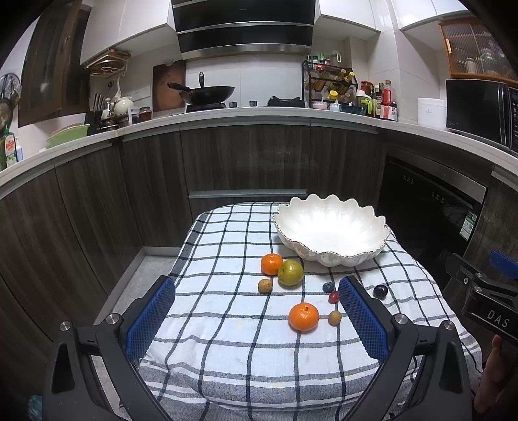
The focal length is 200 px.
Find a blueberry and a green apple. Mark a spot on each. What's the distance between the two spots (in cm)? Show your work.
Blueberry: at (328, 287), depth ≈ 33.3 cm
Green apple: at (290, 272), depth ≈ 34.0 cm
Difference across the image ≈ 7.7 cm
Depth difference = 34.0 - 33.3 = 0.7 cm
Total distance = sqrt(difference across the image^2 + depth difference^2) = sqrt(7.7^2 + 0.7^2) = 7.7 cm
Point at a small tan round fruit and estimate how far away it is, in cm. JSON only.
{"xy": [265, 285], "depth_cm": 33.8}
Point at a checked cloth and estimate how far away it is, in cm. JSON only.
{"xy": [225, 356], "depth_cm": 23.0}
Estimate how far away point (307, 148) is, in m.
0.844
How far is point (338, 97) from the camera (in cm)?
98.6
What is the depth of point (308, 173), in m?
0.904
